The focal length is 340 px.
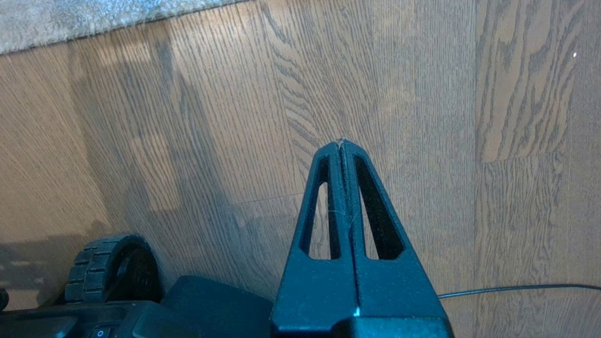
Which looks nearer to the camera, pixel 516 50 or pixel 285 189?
pixel 516 50

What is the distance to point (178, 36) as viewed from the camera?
42.7 centimetres

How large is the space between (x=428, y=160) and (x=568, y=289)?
367 millimetres

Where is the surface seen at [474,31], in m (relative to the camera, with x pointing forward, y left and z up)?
(0.401, -0.212, 0.167)

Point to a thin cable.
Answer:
(542, 286)

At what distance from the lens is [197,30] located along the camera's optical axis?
0.423m

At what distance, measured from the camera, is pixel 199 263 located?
576mm

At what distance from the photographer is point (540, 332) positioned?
0.605 m

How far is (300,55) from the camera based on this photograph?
428 mm

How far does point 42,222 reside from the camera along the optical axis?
0.558 m

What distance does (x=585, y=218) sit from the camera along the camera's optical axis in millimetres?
505

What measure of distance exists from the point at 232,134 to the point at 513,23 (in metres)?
0.384

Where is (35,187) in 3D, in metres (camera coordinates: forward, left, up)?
(0.531, 0.406, -0.029)

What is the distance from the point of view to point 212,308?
506 millimetres

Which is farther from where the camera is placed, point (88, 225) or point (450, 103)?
point (88, 225)

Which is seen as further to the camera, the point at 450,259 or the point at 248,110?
the point at 450,259

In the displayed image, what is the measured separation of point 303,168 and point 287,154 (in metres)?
0.032

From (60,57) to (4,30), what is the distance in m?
0.058
